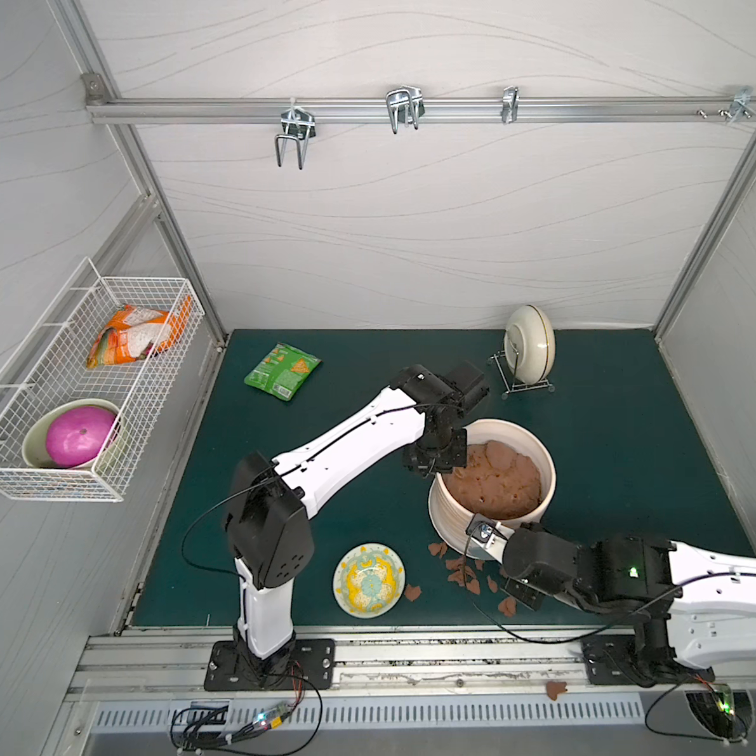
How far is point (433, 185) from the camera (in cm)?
95.2
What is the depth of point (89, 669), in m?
0.76
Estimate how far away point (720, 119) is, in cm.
80.8
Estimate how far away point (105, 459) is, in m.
0.57
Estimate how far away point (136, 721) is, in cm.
70.6
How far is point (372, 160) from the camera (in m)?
0.91
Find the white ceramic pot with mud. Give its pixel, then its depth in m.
(508, 476), 0.846 m
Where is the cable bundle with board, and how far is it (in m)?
(302, 713), 0.712 m
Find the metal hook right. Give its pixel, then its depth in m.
(741, 103), 0.783 m
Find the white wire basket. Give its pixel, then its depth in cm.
(66, 417), 59.6 cm
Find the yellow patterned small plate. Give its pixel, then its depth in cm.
(369, 579), 82.7 cm
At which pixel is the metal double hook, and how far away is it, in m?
(298, 122), 0.798 m
